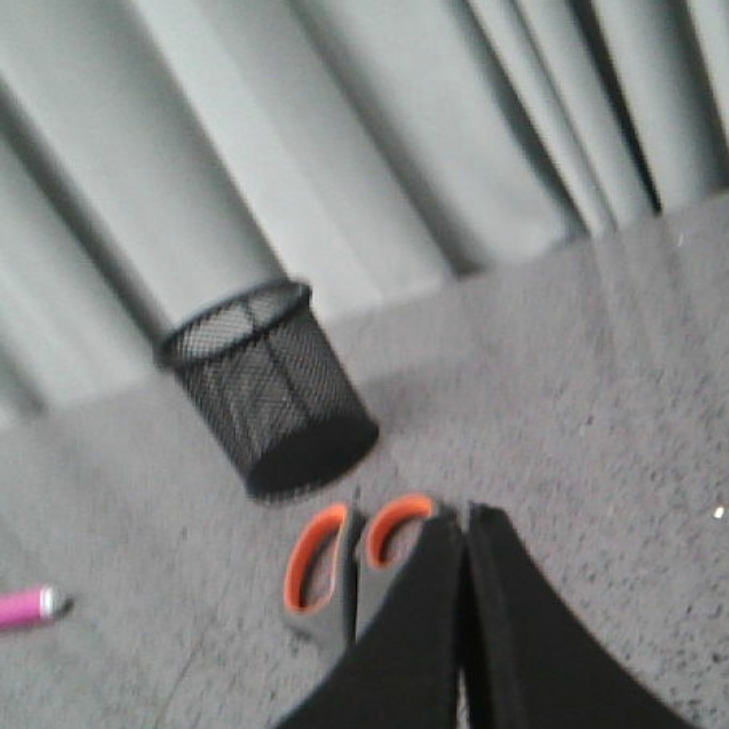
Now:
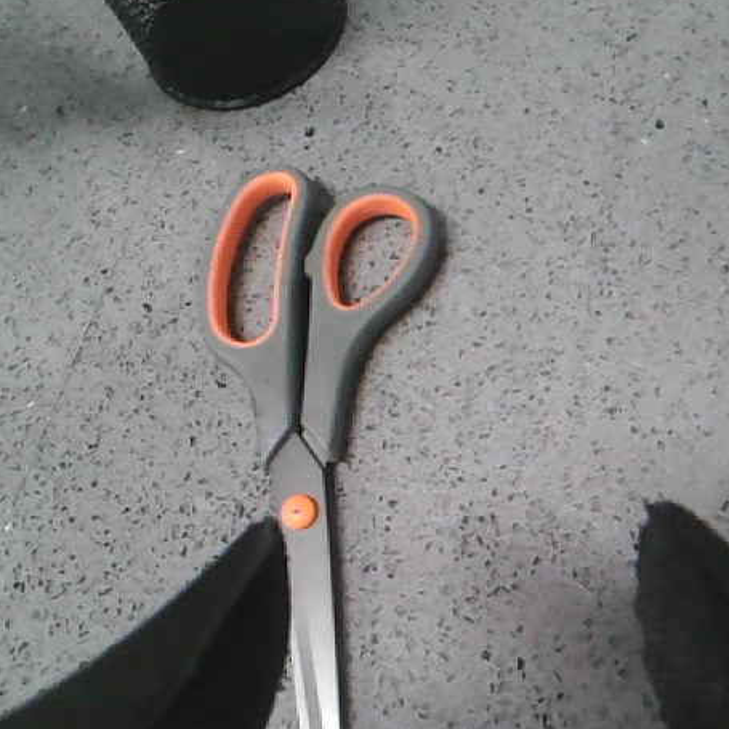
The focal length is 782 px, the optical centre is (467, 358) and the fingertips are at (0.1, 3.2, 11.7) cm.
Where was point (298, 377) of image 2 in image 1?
[352, 618]
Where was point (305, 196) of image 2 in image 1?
[352, 514]
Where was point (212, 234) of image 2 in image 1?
[287, 555]
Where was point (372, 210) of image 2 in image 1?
[402, 512]
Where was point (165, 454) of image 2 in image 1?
[251, 711]
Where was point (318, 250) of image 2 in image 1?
[363, 539]
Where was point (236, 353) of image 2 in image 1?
[306, 618]
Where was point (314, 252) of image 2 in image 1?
[361, 542]
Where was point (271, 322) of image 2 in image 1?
[330, 588]
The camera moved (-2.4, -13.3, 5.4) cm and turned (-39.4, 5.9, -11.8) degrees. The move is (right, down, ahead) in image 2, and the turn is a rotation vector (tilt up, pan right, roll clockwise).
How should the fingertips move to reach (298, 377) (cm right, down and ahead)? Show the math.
Match in image 1: (352, 618)
Lens distortion: small
Without the rotation = (352, 618) rotated by (39.4, -5.9, 11.8) degrees = (267, 20)
Shift in y = 20 - 377 = -357 px
Pixels from centre = 20 - 358 = -338 px
Depth = (focal length * move down - pixels from centre * move ahead) / shift = (782 * (-13.3) - (-338) * 5.4) / (-357) = (-10400.6 - (-1825.2)) / (-357) = -8575.4 / (-357) = 24.0 cm
Right of the camera = (x - centre x) * depth / focal length = (298 - 467) * 24.0 / 782 = -5.2 cm
Down from the camera = (y - centre y) * depth / focal length = (377 - 358) * 24.0 / 782 = 0.6 cm
Offset = (right, down, depth) - fingertips = (-5.2, 0.6, 24.0) - (0.1, 3.2, 11.7) = (-5.3, -2.6, 12.3) cm
Would closing now pinch that exact spot? no
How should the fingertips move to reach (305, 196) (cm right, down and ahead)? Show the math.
Match in image 1: (352, 514)
Lens distortion: small
Without the rotation = (352, 514) rotated by (39.4, -5.9, 11.8) degrees = (274, -103)
Shift in y = -103 - 196 = -299 px
Pixels from centre = -103 - 358 = -461 px
Depth = (focal length * move down - pixels from centre * move ahead) / shift = (782 * (-13.3) - (-461) * 5.4) / (-299) = (-10400.6 - (-2489.4)) / (-299) = -7911.2 / (-299) = 26.5 cm
Right of the camera = (x - centre x) * depth / focal length = (305 - 467) * 26.5 / 782 = -5.5 cm
Down from the camera = (y - centre y) * depth / focal length = (196 - 358) * 26.5 / 782 = -5.5 cm
Offset = (right, down, depth) - fingertips = (-5.5, -5.5, 26.5) - (0.1, 3.2, 11.7) = (-5.6, -8.7, 14.8) cm
Would closing now pinch that exact spot? no
